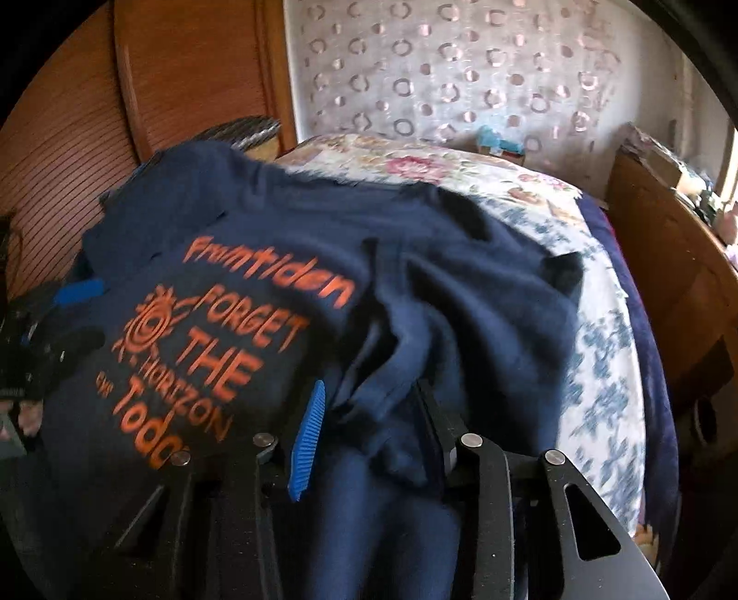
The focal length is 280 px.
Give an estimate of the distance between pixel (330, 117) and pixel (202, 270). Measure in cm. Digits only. 213.2
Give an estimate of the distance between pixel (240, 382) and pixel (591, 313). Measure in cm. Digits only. 26.9
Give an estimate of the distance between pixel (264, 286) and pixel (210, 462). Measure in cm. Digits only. 15.3
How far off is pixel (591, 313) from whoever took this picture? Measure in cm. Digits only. 18.7
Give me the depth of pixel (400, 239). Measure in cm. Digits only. 23.2
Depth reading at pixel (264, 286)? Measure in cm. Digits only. 20.2
